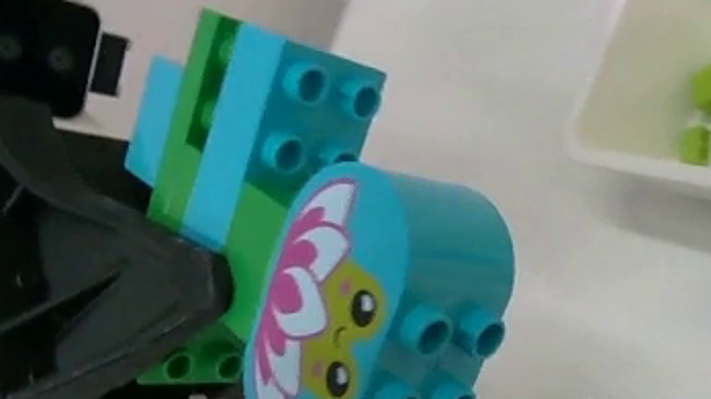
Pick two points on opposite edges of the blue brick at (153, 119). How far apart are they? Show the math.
Actual span ≈ 3.1 cm
Edges: (139, 178), (169, 61)
Apparent span = sqrt((169 - 139)^2 + (178 - 61)^2) = 121 px
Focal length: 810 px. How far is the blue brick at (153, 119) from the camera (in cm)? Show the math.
Distance from the camera = focal length * actual span / apparent span = 810 * 3.1 / 121 = 20.8 cm
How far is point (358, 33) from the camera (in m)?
0.64
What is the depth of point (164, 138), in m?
0.20
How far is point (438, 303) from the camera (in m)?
0.14
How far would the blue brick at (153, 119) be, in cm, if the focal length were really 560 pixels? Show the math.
Distance from the camera = focal length * actual span / apparent span = 560 * 3.1 / 121 = 14.3 cm
